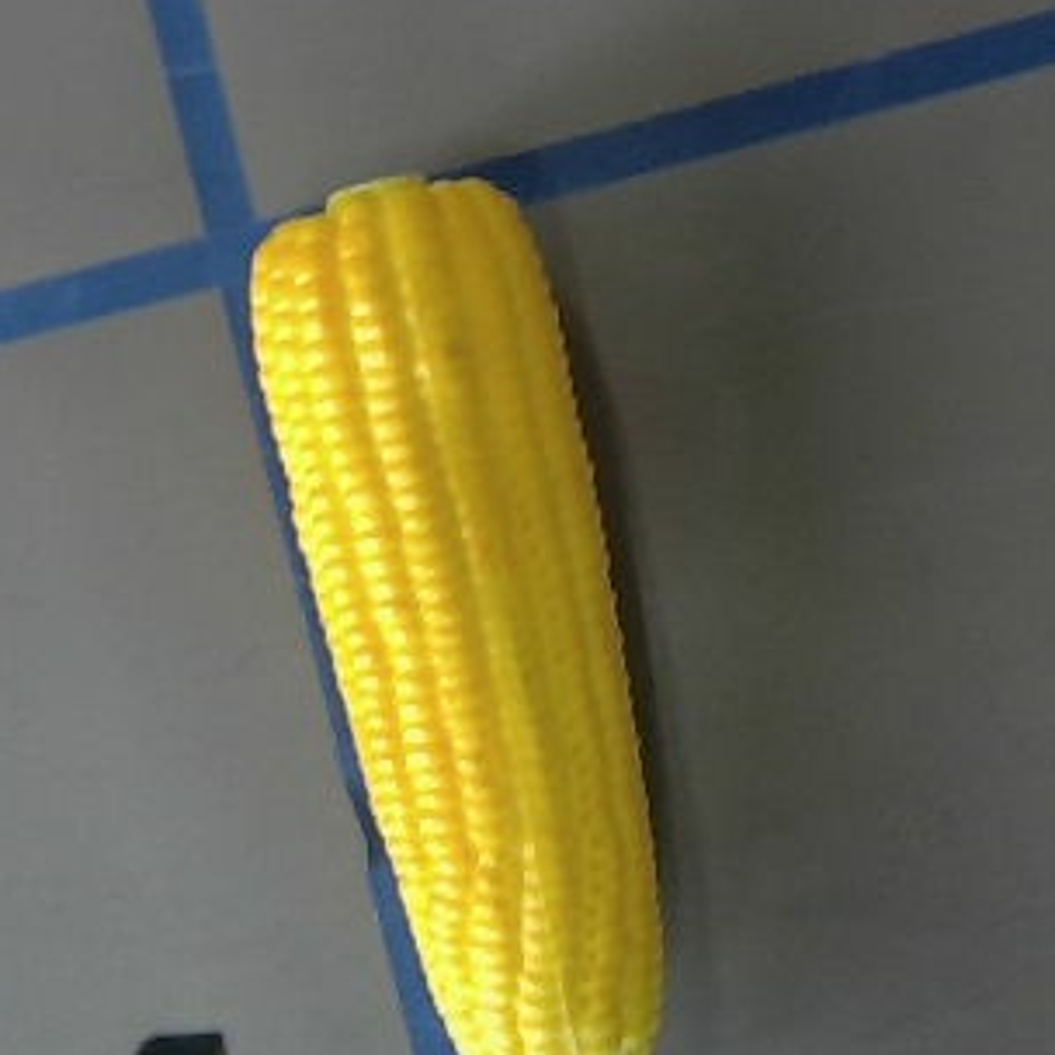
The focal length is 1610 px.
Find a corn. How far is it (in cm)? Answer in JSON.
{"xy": [407, 317], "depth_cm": 26.2}
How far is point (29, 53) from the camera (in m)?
0.302
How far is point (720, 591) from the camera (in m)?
0.306
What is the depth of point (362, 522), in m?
0.265
